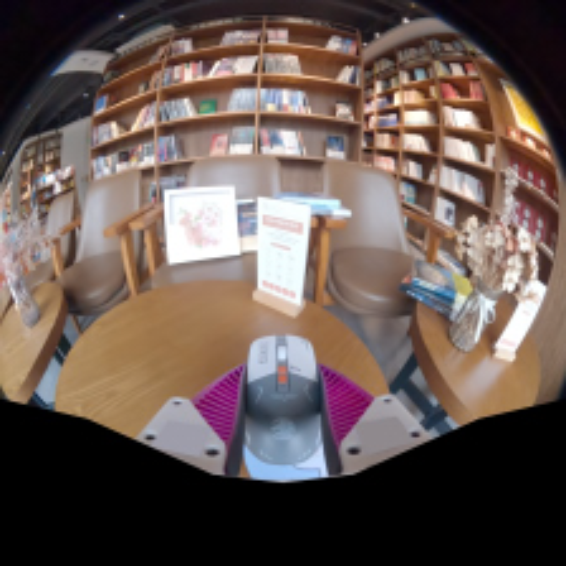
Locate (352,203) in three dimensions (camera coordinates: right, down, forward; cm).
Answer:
(32.9, -37.4, 97.1)

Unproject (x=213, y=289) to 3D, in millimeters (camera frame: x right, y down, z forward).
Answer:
(-162, 17, 497)

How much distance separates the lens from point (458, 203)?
1645 mm

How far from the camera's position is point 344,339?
38.3cm

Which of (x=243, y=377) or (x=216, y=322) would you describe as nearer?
(x=243, y=377)

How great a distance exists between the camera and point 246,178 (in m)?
0.899

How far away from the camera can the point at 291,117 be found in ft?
4.762

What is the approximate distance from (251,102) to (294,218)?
1.612 m

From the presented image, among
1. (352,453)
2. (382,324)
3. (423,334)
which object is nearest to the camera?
(352,453)

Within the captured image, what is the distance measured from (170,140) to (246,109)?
0.676 metres

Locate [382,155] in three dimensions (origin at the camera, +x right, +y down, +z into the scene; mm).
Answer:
(1617, -2058, 2891)

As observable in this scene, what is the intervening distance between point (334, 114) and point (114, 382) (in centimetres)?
228.8

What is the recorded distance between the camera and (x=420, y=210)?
2.231 meters

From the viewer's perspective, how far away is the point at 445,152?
4.673 ft

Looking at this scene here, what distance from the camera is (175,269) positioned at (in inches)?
29.04

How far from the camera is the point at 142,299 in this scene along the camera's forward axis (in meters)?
0.441

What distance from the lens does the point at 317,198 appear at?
0.724 meters

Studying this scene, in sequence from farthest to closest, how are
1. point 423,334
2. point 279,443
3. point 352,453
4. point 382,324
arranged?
1. point 382,324
2. point 423,334
3. point 279,443
4. point 352,453

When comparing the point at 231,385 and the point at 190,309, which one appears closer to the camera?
the point at 231,385

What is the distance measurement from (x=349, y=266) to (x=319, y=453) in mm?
725

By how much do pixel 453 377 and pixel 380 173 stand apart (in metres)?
1.025

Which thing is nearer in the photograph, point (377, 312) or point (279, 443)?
point (279, 443)

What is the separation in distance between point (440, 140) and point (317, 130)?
1.300 metres
